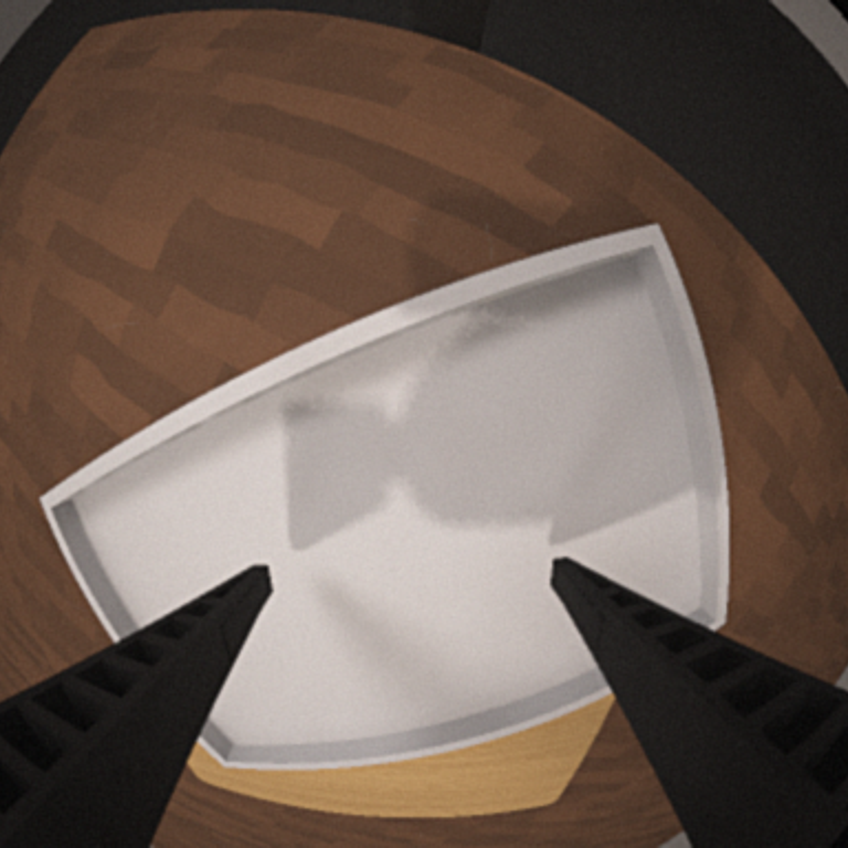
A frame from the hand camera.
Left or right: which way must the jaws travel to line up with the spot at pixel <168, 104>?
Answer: Left, as far as I can tell.
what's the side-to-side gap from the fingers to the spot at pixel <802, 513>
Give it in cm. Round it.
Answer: Roughly 23 centimetres to the right for the spot at pixel <802, 513>.
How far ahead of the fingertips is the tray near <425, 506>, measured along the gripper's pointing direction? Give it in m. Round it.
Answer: Still 0.02 metres.
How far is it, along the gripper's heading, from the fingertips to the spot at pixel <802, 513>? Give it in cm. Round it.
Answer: Roughly 2 centimetres.
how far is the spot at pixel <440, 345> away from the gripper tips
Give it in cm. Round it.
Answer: 7 centimetres.
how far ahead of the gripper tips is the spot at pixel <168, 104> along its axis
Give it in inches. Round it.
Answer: That'd be 1 inch.
